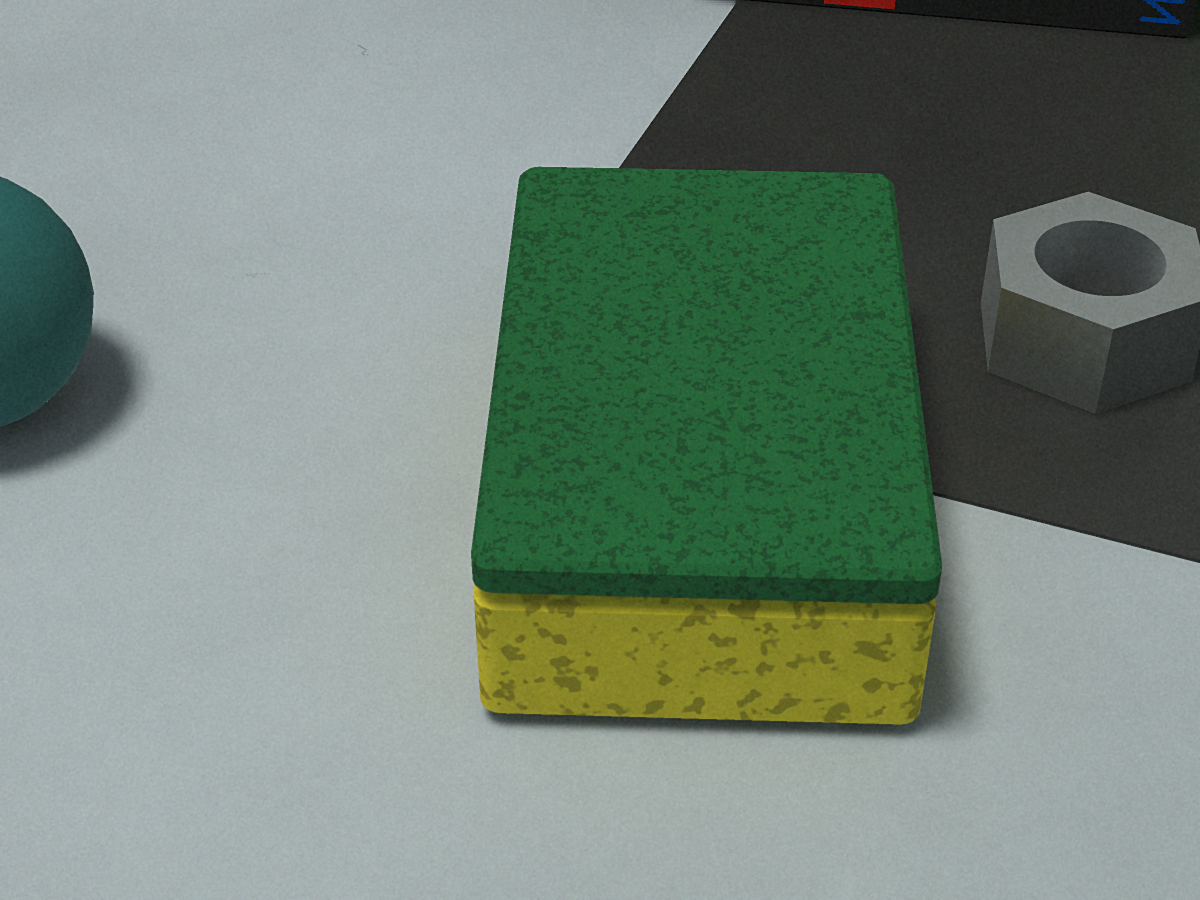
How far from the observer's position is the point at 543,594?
9.76 inches

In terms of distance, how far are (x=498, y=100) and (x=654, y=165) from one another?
0.038m

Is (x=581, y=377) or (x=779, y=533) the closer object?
(x=779, y=533)

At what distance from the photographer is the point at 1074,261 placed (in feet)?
1.065

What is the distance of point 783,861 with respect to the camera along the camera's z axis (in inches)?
9.68

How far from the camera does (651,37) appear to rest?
399mm

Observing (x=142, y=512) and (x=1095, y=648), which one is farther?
(x=142, y=512)

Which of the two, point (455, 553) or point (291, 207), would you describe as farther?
point (291, 207)

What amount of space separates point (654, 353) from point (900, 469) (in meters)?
0.039

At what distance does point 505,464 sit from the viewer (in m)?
0.256

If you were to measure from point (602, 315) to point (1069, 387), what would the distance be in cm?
7.9

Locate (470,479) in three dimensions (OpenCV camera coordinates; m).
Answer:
(-0.020, 0.004, 0.299)

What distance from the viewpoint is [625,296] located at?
0.284m

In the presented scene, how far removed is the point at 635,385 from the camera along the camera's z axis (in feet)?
0.881

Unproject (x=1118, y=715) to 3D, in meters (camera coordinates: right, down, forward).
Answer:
(0.069, 0.035, 0.264)

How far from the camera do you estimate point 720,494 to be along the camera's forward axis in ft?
0.827

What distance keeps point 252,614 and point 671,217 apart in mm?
86
